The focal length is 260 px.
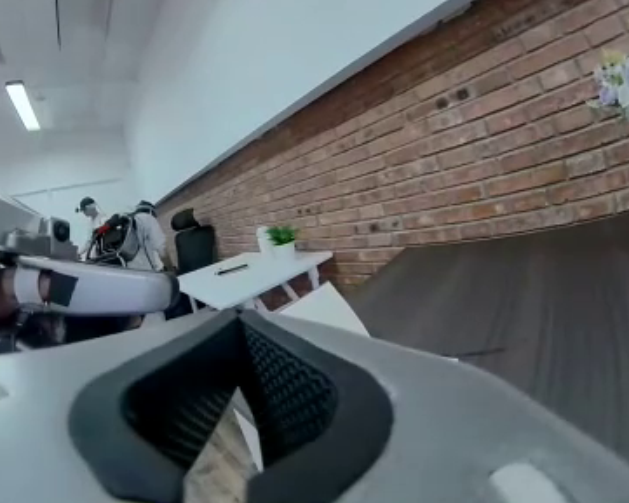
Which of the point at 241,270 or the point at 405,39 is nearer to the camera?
the point at 405,39

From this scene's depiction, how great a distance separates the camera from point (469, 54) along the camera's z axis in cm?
62.3

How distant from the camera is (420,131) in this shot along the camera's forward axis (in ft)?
2.70

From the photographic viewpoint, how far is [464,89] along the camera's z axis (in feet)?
2.23

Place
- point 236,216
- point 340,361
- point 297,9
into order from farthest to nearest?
point 236,216 > point 297,9 > point 340,361

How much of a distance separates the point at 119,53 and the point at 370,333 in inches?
130.37

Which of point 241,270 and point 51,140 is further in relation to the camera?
point 51,140

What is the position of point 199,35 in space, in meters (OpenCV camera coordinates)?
(-0.669, -1.362, 1.195)

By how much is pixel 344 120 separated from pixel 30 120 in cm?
389.2

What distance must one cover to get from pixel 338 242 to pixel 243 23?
1173 mm

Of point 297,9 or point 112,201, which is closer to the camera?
point 297,9

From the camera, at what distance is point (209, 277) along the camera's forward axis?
52.51 inches

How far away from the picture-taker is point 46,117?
7.083 ft

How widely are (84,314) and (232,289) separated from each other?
0.96m

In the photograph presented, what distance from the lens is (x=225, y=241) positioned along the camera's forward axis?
6.663 ft

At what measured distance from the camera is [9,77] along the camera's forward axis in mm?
1160

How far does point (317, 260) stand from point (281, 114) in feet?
2.18

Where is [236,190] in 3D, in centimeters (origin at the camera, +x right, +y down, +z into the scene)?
(-52.5, -40.7, 170.7)

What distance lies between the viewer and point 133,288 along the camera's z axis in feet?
0.43

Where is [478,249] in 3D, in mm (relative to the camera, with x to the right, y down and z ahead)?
(475, 12, 761)

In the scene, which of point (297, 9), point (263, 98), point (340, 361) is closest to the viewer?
point (340, 361)

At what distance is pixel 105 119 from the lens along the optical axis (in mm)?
2935

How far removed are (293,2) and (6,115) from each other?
424.9 cm
